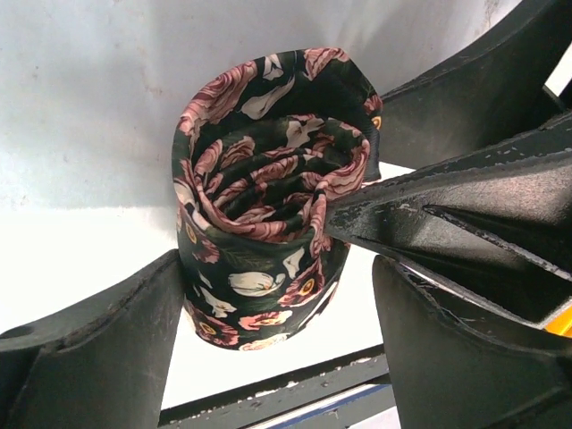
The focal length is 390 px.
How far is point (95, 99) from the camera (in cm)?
12.8
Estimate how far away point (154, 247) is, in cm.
17.3
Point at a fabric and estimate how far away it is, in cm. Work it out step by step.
Location: (276, 138)
Opposite edges: (277, 54), (277, 342)
Apparent span = 342 - 54 = 288 px
Actual span ≈ 10.4 cm
Distance from the camera = focal length * actual span / apparent span = 390 * 10.4 / 288 = 14.1 cm
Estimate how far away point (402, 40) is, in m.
0.175
